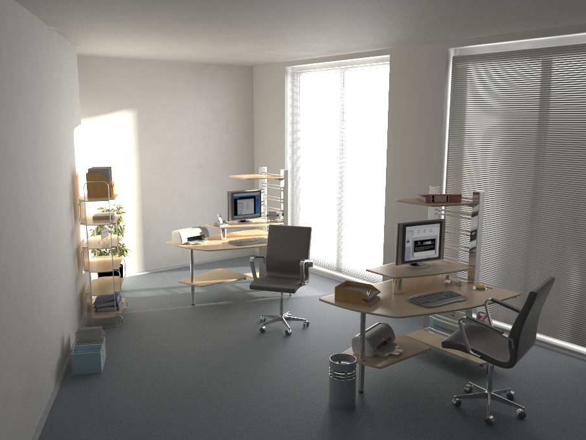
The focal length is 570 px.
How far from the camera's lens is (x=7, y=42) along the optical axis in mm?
3665

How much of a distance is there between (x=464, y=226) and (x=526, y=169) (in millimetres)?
936

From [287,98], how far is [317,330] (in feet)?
12.5

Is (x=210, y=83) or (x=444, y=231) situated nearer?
(x=444, y=231)

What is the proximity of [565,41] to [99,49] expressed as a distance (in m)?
4.95

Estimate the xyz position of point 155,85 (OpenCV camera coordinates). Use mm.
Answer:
(-1918, -1872, 7926)

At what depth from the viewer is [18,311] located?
3681 millimetres

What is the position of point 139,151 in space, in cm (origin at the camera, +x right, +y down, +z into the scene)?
(-213, -95, 791)

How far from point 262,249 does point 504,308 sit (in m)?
2.96

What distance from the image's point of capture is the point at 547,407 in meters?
4.45

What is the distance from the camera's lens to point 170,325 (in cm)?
615

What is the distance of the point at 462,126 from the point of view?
20.3ft

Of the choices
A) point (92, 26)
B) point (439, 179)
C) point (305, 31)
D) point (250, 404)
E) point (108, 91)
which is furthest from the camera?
point (108, 91)

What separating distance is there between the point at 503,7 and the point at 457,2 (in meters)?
0.44

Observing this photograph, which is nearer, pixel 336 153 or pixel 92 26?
pixel 92 26

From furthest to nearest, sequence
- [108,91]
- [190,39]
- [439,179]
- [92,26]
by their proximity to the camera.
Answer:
[108,91] > [439,179] > [190,39] > [92,26]

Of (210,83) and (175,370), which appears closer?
(175,370)

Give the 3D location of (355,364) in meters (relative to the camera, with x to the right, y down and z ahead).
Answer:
(0.48, 1.11, 4.38)

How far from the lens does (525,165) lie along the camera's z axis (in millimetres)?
5666

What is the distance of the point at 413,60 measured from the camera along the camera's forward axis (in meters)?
6.50

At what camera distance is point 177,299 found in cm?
700

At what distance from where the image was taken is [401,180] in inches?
269

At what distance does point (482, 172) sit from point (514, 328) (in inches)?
96.0
